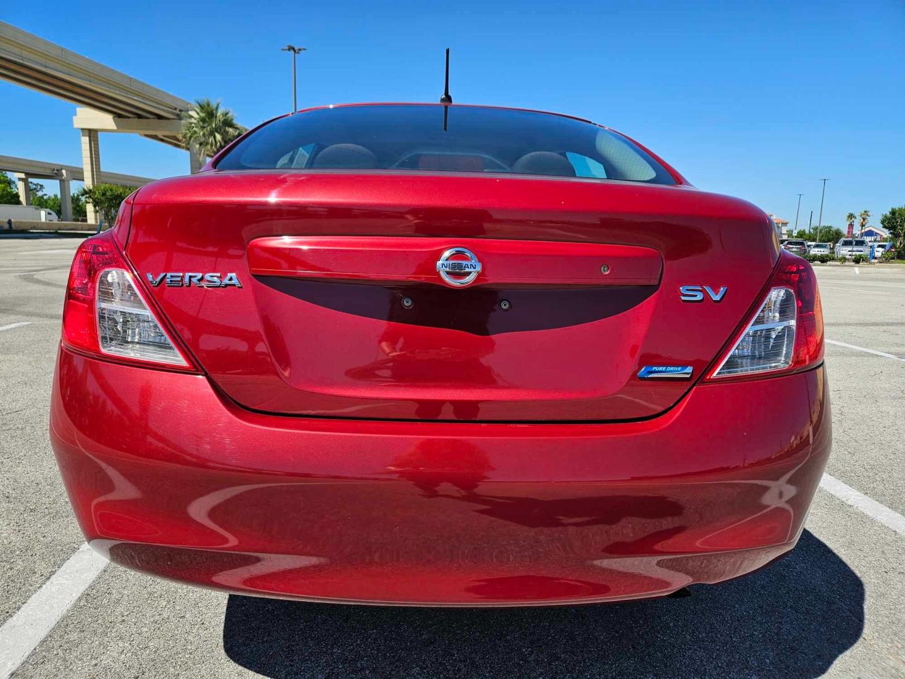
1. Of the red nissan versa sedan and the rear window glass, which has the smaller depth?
the red nissan versa sedan
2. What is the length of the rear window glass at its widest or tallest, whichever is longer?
138cm
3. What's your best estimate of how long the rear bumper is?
149cm
